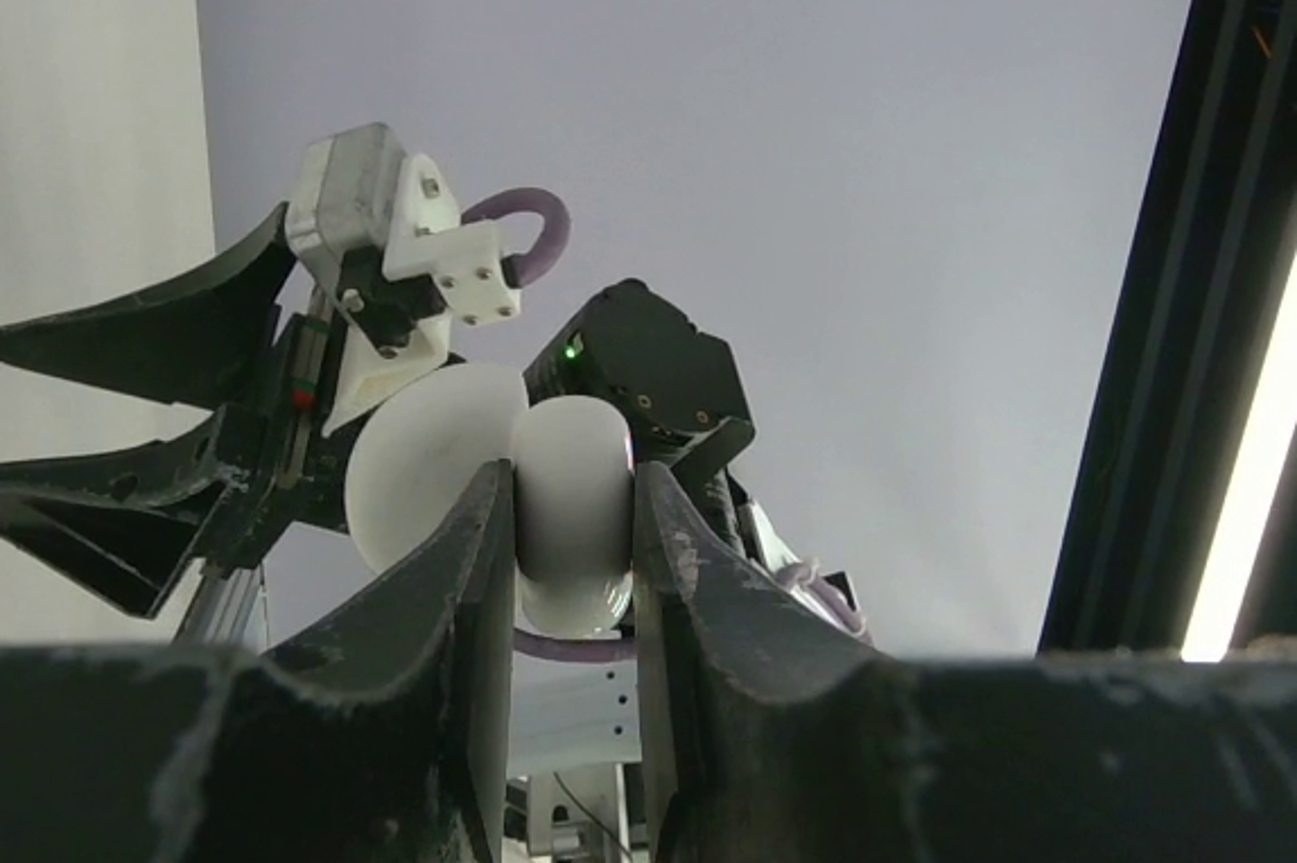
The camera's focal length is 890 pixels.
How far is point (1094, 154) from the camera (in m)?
0.888
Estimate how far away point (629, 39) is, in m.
0.778
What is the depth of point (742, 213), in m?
0.843
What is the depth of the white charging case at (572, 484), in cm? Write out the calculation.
Physical span ≈ 4.1 cm
Edges: (572, 396), (572, 638)
Apparent span = 638 − 396 = 242 px
Distance from the camera = focal length × physical span ÷ apparent span = 890 × 4.1 ÷ 242 = 15.1 cm
